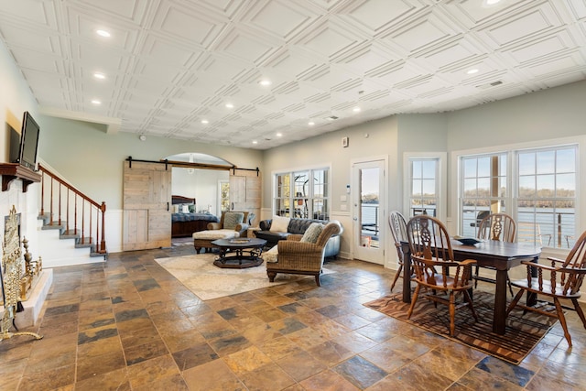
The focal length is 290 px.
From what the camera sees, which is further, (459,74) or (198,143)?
(198,143)

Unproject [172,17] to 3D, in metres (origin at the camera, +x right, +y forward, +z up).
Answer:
(-1.07, 2.54, 1.58)

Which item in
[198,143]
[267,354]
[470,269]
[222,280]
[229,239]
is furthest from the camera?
[198,143]

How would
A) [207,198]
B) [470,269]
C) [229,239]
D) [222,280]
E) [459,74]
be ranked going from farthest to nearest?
[207,198] → [229,239] → [222,280] → [459,74] → [470,269]

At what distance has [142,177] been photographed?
7020 millimetres

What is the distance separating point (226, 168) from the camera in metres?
8.44

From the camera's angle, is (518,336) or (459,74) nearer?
(518,336)

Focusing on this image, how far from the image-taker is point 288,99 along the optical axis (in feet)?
15.1

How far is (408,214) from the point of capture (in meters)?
5.41

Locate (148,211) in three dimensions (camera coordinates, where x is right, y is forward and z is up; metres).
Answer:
(-3.57, 7.09, -0.39)

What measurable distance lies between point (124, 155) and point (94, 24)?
15.8ft

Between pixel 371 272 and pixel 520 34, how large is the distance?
150 inches

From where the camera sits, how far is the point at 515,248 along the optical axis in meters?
3.16

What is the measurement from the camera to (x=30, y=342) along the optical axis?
2.55 m

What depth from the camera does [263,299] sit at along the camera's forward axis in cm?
362

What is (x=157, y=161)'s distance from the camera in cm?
725

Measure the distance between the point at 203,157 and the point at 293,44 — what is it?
858cm

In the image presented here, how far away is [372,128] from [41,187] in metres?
6.72

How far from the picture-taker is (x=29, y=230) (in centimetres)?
437

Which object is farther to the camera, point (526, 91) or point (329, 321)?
point (526, 91)

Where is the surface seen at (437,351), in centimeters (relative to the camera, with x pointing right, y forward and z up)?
(123, 243, -132)

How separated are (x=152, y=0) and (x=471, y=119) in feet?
16.2

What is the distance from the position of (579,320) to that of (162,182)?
7832 millimetres
